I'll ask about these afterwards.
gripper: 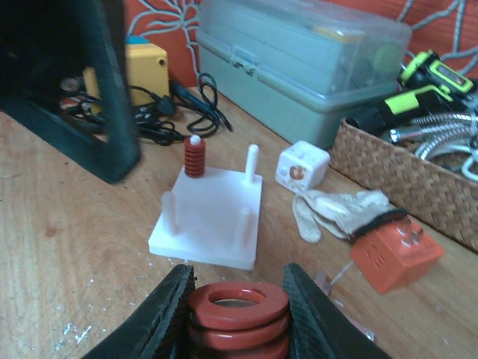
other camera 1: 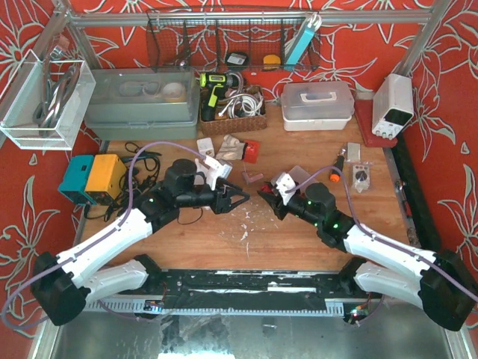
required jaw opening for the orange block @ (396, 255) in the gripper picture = 8.0 cm
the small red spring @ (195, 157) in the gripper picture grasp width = 2.7 cm
